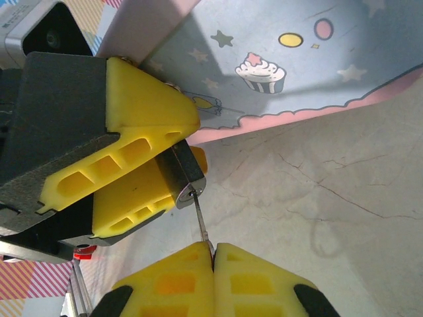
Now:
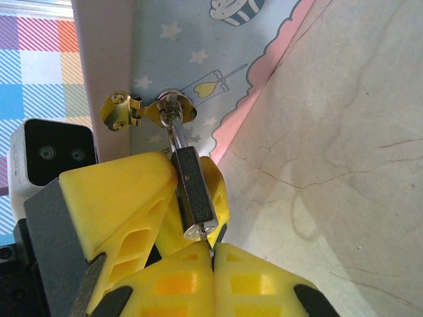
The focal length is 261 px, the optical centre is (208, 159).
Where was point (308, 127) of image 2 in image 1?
[420, 158]
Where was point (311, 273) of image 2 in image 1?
[363, 307]
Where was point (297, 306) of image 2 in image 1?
on the gripper
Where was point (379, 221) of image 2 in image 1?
out of view
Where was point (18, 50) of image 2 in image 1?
out of view
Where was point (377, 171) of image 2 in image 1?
out of view
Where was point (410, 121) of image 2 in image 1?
out of view
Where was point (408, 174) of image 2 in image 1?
out of view
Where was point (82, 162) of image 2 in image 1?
hidden
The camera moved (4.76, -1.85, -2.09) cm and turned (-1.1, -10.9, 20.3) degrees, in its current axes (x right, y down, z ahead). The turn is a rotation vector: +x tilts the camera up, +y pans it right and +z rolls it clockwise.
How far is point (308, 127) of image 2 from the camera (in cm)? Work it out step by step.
Match in image 1: (420, 158)
Lens distortion: small
With the camera's turn undone = (420, 158) rotated by (1.1, 10.9, -20.3) degrees = (500, 54)
Parallax in x = 500 - 308 = 192 px
Pixels from centre = 500 - 208 = 292 px
Depth = (focal length * move right - pixels from centre * move ahead) / parallax = (261 * 4.76 - 292 * (-2.09)) / 192 = (1242.36 - (-610.28)) / 192 = 1852.64 / 192 = 9.6 cm
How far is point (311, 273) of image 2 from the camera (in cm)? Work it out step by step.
Match in image 1: (363, 307)
Lens distortion: small
With the camera's turn undone = (363, 307) rotated by (1.1, 10.9, -20.3) degrees = (488, 243)
Parallax in x = 488 - 311 = 177 px
Pixels from centre = 488 - 208 = 280 px
Depth = (focal length * move right - pixels from centre * move ahead) / parallax = (261 * 4.76 - 280 * (-2.09)) / 177 = (1242.36 - (-585.2)) / 177 = 1827.56 / 177 = 10.3 cm
